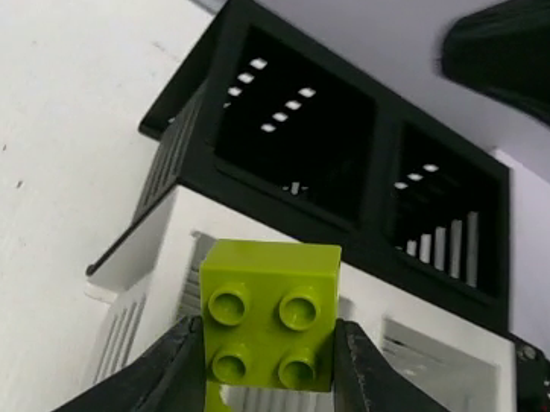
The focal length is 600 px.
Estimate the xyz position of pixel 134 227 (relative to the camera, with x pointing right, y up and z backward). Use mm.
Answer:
(-63, -10, -269)

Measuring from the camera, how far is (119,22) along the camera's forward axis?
405 mm

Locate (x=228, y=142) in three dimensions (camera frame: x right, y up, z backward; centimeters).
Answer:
(-2.8, 3.8, -37.0)

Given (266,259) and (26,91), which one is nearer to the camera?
(266,259)

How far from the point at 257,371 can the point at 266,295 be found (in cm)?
2.0

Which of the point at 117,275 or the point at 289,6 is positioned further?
the point at 289,6

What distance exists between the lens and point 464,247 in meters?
0.34

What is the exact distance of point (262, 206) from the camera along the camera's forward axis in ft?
0.80

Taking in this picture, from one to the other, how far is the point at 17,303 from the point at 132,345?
0.14 m

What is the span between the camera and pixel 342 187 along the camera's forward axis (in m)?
0.30

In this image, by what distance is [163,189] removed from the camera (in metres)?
0.24

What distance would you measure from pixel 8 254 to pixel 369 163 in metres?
0.19

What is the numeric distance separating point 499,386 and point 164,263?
176 millimetres

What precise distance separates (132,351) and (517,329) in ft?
1.33

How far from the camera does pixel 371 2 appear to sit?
484 millimetres

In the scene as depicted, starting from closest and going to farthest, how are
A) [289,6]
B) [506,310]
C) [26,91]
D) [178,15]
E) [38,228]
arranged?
[506,310]
[38,228]
[26,91]
[178,15]
[289,6]

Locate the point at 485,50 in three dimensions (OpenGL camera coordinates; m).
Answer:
(0.055, 0.040, -0.159)

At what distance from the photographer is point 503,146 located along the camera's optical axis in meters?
0.58

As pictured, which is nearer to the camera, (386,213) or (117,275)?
(386,213)

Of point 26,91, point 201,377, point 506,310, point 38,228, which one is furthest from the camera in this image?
point 26,91

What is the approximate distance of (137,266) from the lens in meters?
0.29

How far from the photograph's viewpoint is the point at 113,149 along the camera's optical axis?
365mm

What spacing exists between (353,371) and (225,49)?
7.45 inches
